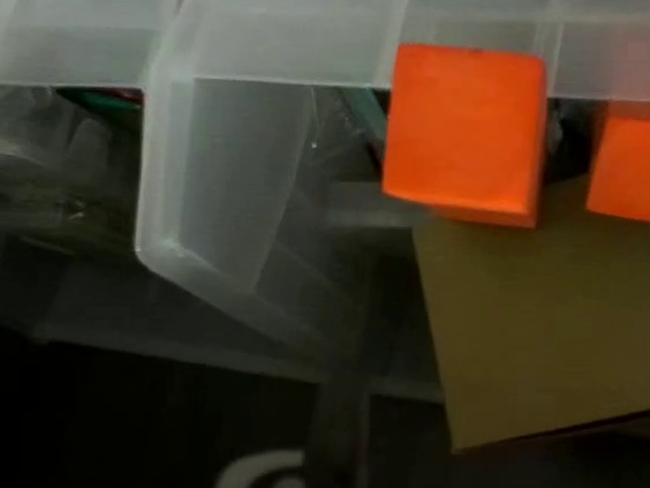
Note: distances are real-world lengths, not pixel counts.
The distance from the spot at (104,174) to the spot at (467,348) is 23.7 cm.
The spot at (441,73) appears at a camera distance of 20.4 cm.
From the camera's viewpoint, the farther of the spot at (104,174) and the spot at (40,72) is the spot at (104,174).
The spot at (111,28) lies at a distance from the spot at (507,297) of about 18.5 cm.
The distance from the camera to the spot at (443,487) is 54.6 cm.
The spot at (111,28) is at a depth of 34.5 cm.
